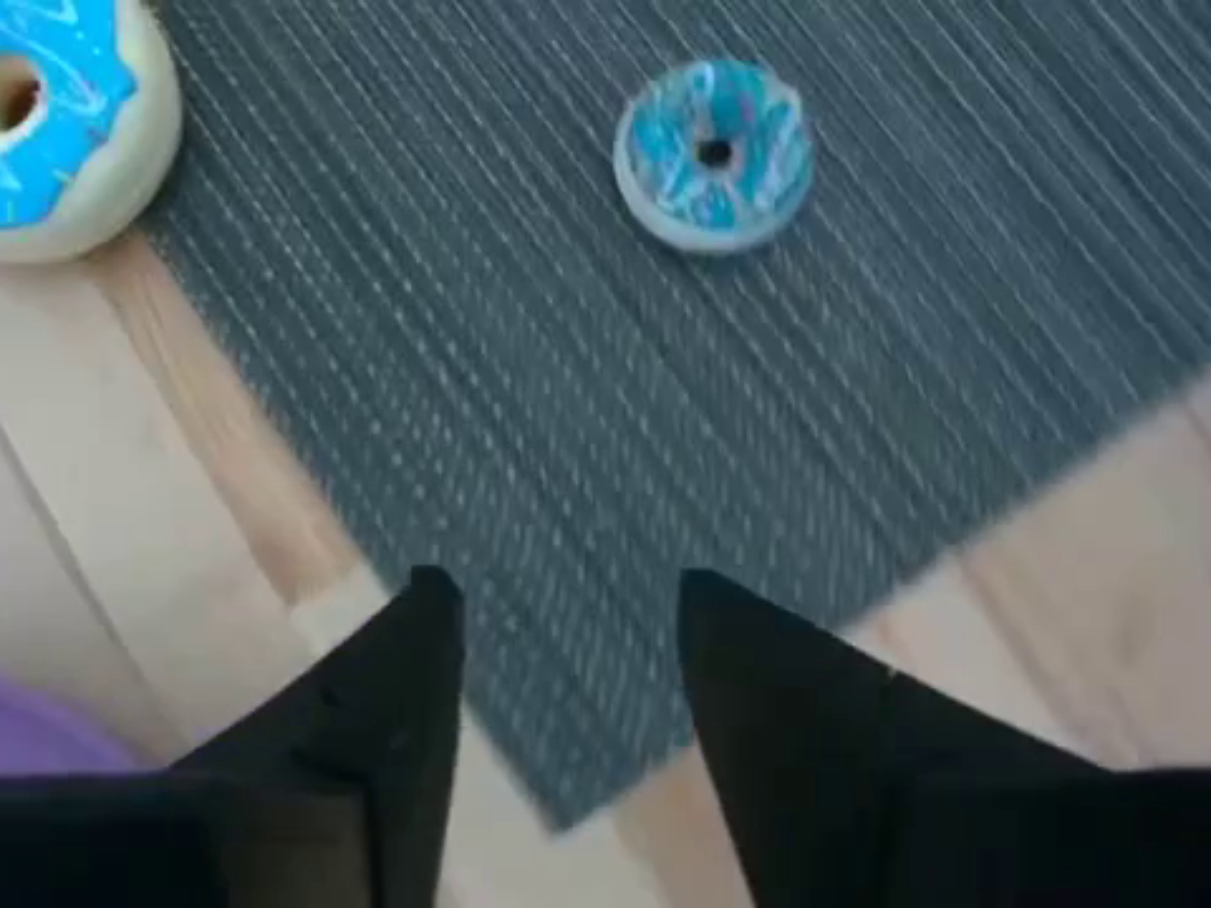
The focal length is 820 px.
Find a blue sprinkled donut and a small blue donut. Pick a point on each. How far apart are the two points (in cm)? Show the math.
Blue sprinkled donut: pixel (18, 89), depth ≈ 20.9 cm
Small blue donut: pixel (712, 139), depth ≈ 20.0 cm
Gap across the image ≈ 17.6 cm
Depth gap = 20.9 - 20.0 = 0.9 cm
Straight-line distance = √(gap across the image² + depth gap²) = √(17.6² + 0.9²) = 17.6 cm
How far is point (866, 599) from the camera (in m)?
0.206
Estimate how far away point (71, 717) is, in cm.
19.7
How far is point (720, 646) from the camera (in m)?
0.090
